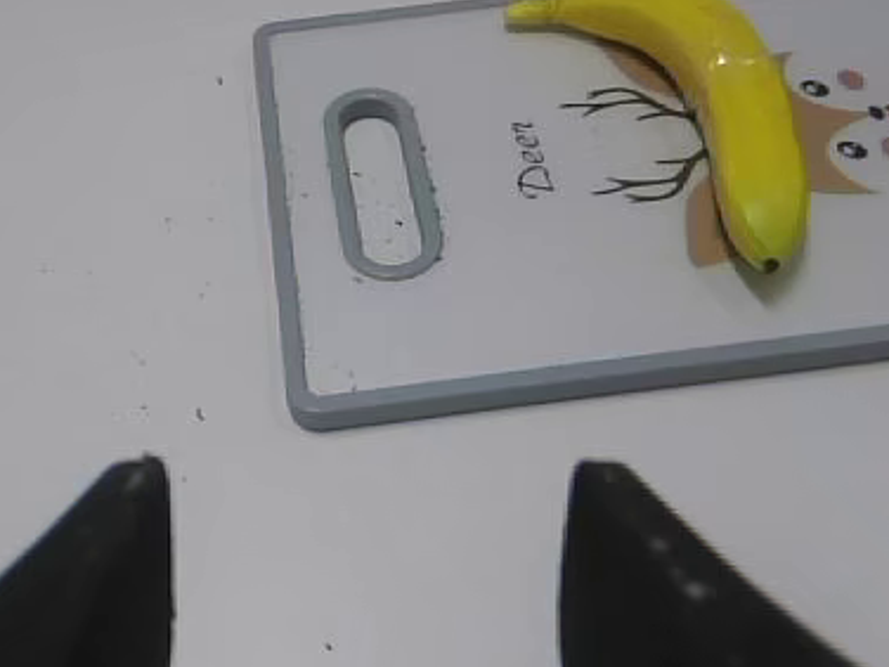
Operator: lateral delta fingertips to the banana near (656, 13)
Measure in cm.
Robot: 13.0 to the right
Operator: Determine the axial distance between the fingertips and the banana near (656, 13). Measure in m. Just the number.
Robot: 0.409
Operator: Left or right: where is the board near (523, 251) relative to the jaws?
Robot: right
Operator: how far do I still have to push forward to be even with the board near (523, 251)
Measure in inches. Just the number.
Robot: 12.9
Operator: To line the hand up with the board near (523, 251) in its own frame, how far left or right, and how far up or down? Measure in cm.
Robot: 6.6 to the right, then 9.2 down
